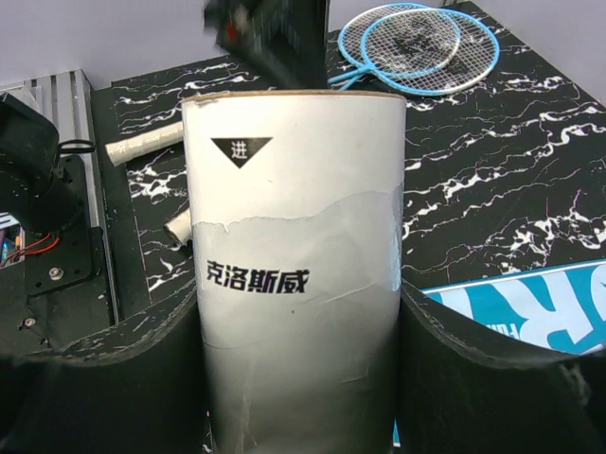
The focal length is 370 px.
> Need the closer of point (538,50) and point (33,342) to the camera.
point (33,342)
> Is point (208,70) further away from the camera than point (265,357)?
yes
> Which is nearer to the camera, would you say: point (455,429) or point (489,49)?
point (455,429)
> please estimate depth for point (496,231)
0.443 m
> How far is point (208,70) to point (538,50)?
0.571 m
